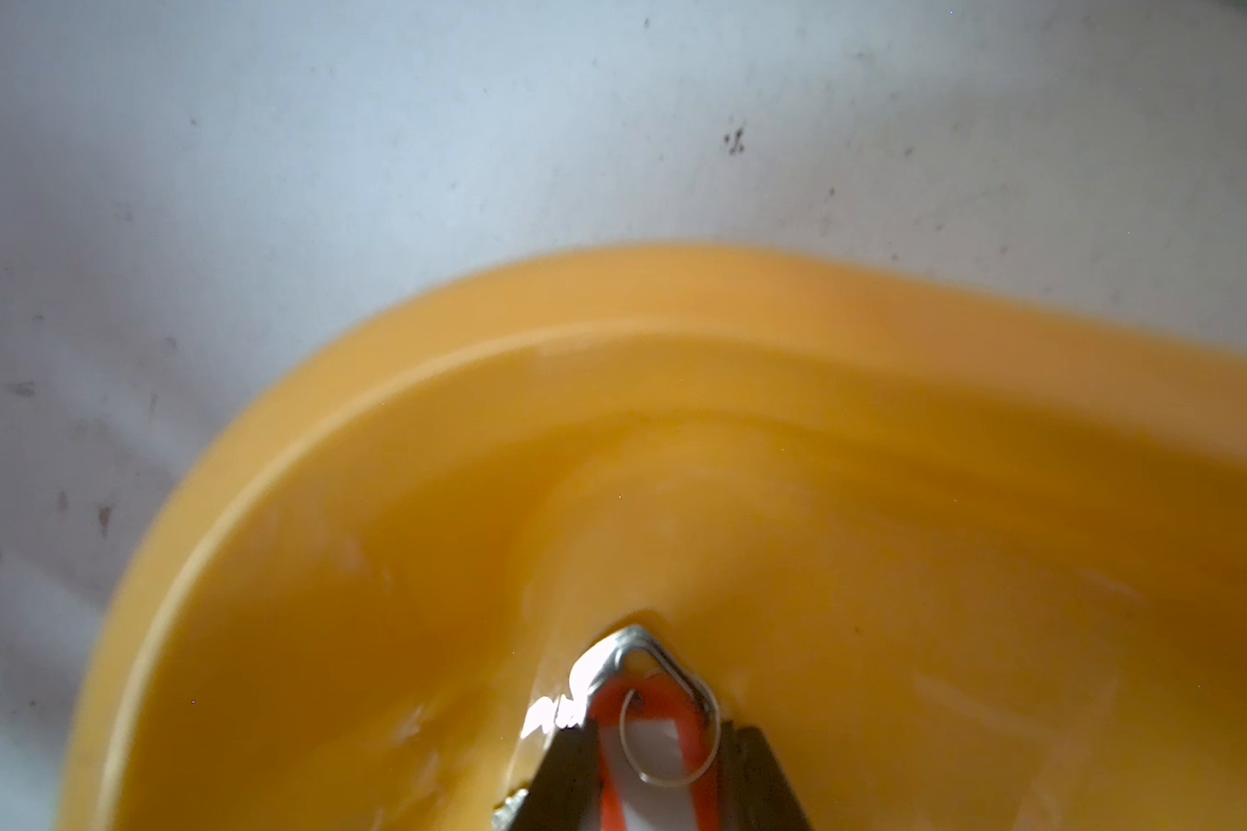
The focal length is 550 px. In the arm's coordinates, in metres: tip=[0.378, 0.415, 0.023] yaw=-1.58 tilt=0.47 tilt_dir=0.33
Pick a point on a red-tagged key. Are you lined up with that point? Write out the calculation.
Red-tagged key: pixel (660, 824)
Going straight down, the gripper lands at: (673, 761)
Error right in the picture ≈ -0.001 m
Error up in the picture ≈ -0.006 m
Picture right, in the arm's axes = (cos(yaw), sin(yaw)) = (cos(-1.58), sin(-1.58)) = (-0.009, -1.000)
Picture up, in the arm's axes = (-sin(yaw), cos(yaw)) = (1.000, -0.009)
Move = error right · picture right + error up · picture up = -0.001 · (-0.009, -1.000) + (-0.006) · (1.000, -0.009) = (-0.006, 0.001) m
Goal = tip + move = (0.378, 0.415) + (-0.006, 0.001) = (0.372, 0.416) m
Length of the move = √((-0.006)² + 0.001²) = 0.006 m
Lined up (within 0.02 m)? 0.006 < 0.02, so yes
